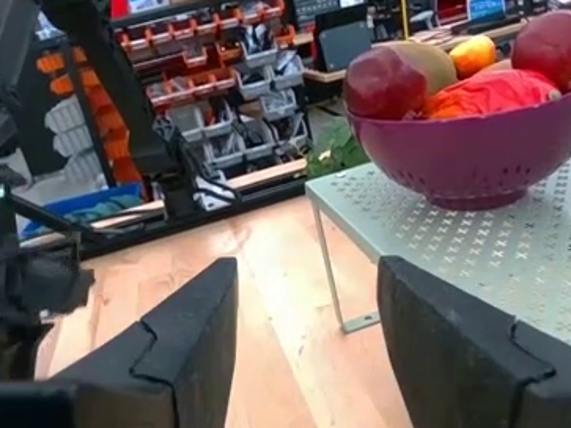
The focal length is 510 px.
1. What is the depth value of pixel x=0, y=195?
~16.2 in
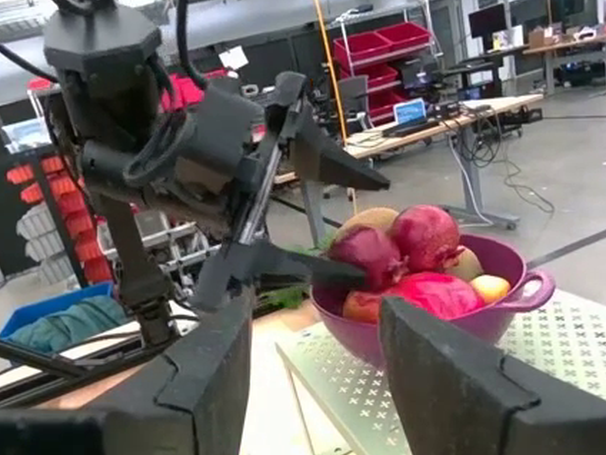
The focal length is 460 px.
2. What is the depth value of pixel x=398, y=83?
~189.9 in
